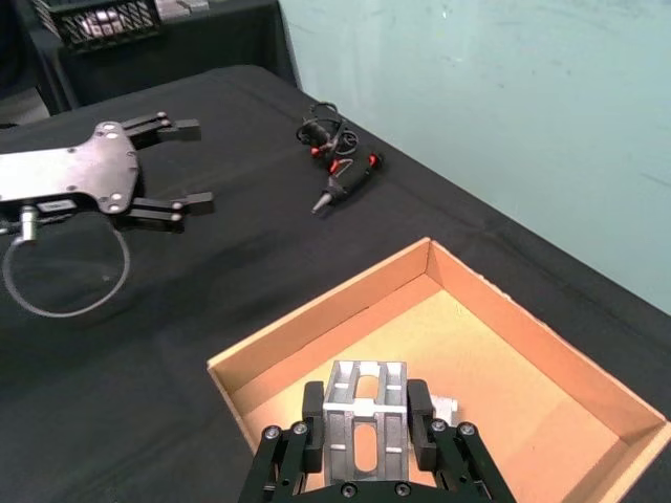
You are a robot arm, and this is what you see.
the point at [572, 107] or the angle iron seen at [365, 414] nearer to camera the angle iron seen at [365, 414]
